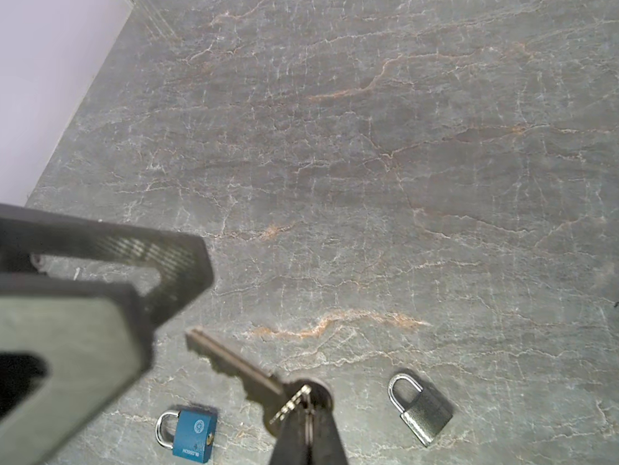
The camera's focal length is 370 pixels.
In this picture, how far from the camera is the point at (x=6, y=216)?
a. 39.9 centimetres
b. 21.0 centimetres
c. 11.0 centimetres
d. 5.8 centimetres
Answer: c
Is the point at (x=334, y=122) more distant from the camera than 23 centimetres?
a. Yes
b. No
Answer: a
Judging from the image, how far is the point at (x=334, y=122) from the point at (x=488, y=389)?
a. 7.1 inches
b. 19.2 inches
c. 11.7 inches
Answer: c
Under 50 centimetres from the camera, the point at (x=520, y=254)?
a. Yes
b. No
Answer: a
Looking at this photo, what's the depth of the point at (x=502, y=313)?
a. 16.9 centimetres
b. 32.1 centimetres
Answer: b
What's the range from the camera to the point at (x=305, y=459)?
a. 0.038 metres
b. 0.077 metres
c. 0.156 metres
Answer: b
